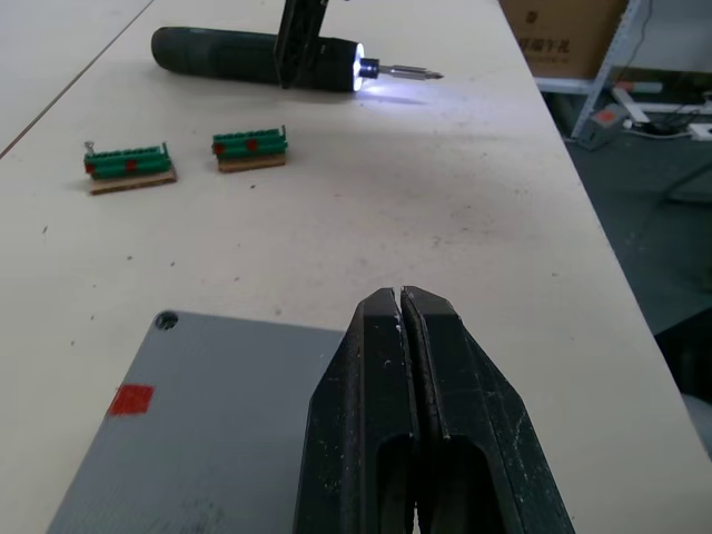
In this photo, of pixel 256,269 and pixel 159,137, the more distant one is pixel 159,137.
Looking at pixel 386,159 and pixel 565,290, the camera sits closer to pixel 565,290.
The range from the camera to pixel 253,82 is 14.4 in.
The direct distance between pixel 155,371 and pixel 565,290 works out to 8.1 in.
